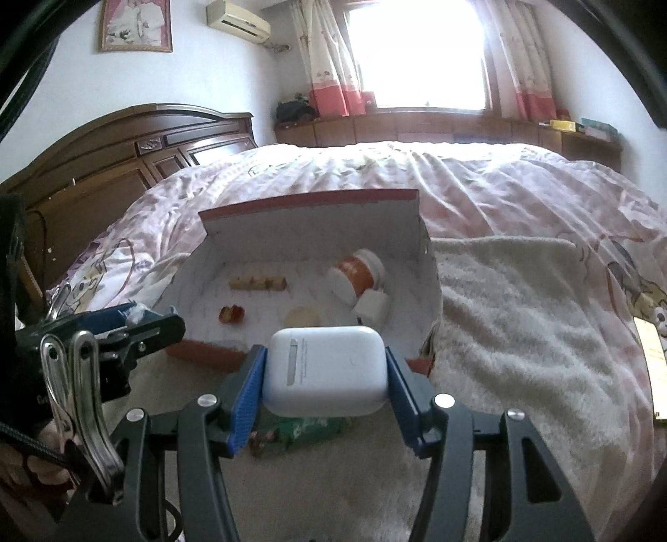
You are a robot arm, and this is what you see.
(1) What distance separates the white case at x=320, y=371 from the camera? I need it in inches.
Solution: 3.9 inches
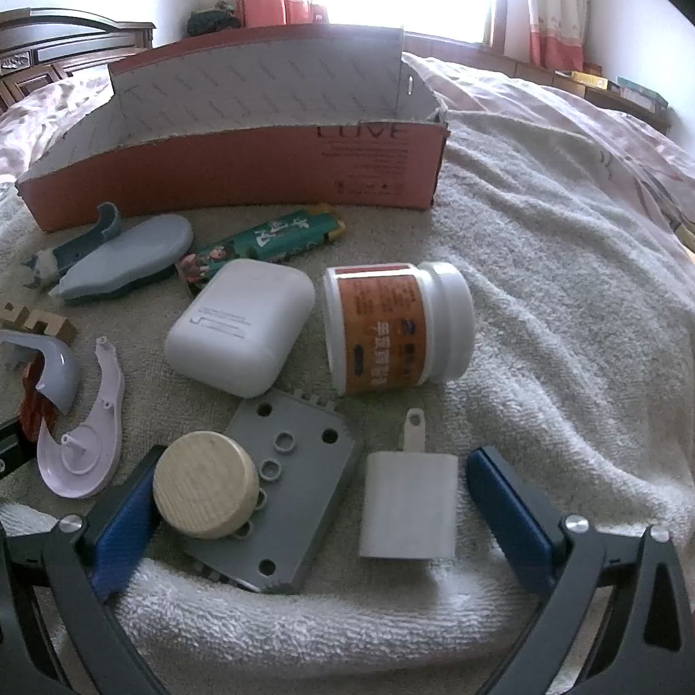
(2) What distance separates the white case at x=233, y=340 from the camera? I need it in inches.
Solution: 4.2 inches
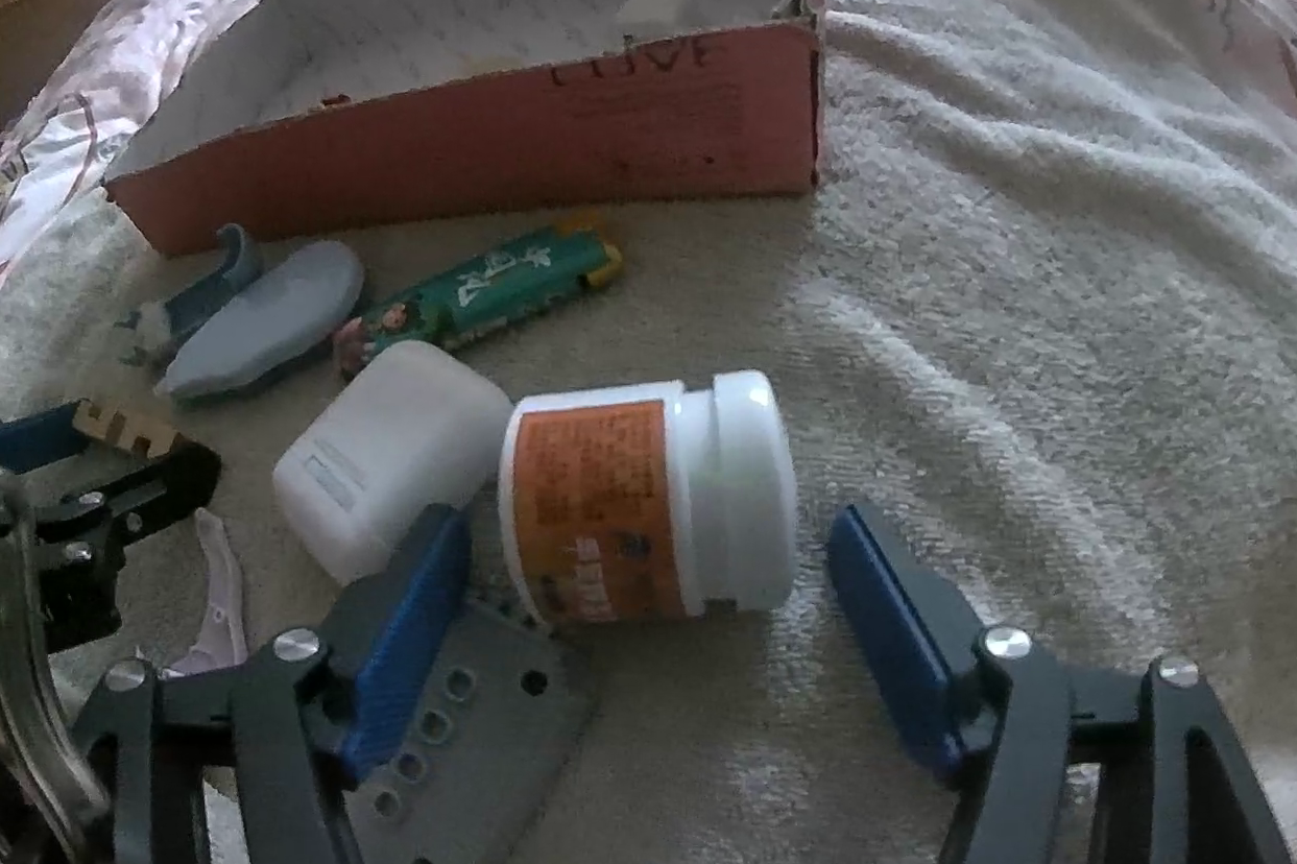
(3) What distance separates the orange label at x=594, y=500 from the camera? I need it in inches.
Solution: 3.5 inches
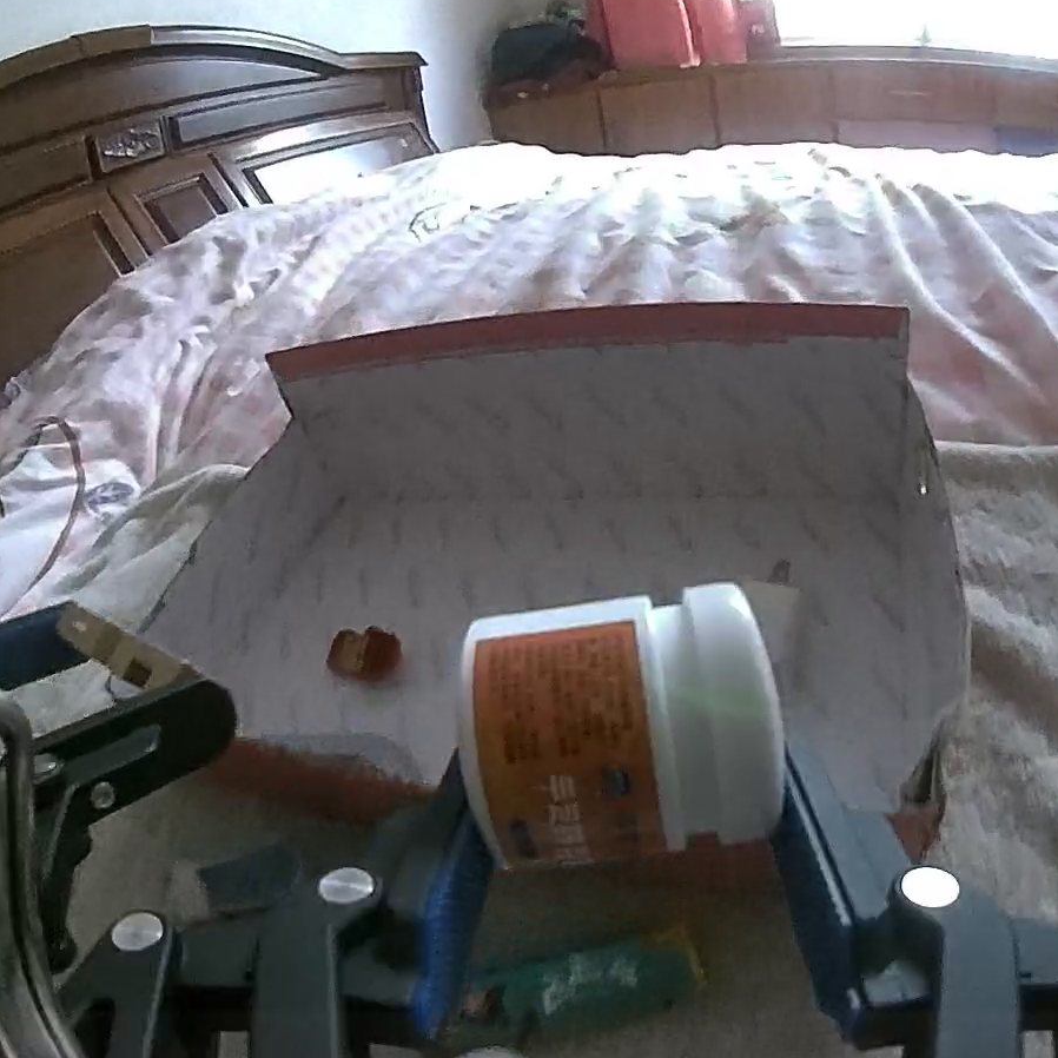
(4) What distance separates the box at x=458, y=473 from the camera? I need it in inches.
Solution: 12.7 inches
